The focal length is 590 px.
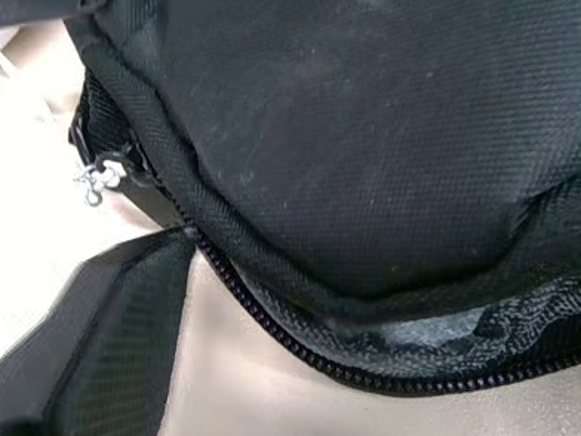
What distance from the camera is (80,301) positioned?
0.07 metres

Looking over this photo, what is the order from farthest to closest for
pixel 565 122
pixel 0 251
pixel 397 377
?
pixel 0 251 → pixel 397 377 → pixel 565 122

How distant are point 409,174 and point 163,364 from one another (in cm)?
4.4

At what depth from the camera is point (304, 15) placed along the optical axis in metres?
0.10

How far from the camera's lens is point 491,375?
0.09 m

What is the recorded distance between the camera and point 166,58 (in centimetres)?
10.5

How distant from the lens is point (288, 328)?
0.315 feet

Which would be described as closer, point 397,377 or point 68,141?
point 397,377

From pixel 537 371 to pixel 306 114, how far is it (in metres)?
0.05

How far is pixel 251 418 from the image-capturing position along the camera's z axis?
0.11m

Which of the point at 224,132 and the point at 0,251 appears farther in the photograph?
the point at 0,251

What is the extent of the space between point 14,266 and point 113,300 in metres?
0.08

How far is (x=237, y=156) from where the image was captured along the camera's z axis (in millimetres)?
98

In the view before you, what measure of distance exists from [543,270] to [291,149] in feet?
0.14

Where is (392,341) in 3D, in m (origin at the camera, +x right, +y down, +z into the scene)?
(0.015, 0.019, 0.089)

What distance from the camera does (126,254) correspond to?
0.08m

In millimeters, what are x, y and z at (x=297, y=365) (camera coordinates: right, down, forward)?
(1, 28, 113)

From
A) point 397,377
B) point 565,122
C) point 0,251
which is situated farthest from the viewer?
point 0,251

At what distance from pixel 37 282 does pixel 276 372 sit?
60 millimetres

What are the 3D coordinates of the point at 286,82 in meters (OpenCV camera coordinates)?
(-0.001, -0.023, 0.097)

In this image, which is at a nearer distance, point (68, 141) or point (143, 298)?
point (143, 298)

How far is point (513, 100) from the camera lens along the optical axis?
73 mm
